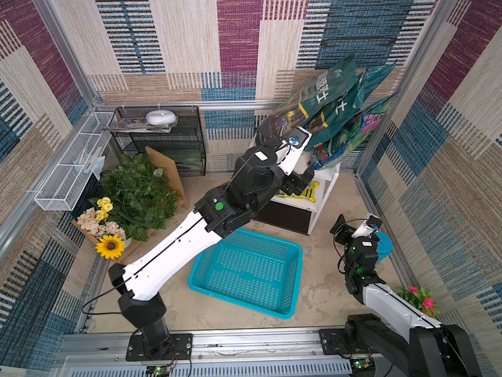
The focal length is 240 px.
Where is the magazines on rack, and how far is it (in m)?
(136, 124), 0.927 m
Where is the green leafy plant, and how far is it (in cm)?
(132, 187), 83.8 cm
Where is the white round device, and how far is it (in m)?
(160, 117), 0.878 m
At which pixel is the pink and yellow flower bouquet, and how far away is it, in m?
(94, 220), 0.756 m
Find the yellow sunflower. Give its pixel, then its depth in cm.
(109, 247), 71.2 cm
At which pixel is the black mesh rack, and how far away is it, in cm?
(184, 144), 112.9 cm
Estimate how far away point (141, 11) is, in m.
0.720
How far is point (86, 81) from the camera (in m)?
0.869
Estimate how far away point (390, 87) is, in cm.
92.7
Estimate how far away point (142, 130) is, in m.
0.814
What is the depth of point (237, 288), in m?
0.867
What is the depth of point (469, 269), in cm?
68.1
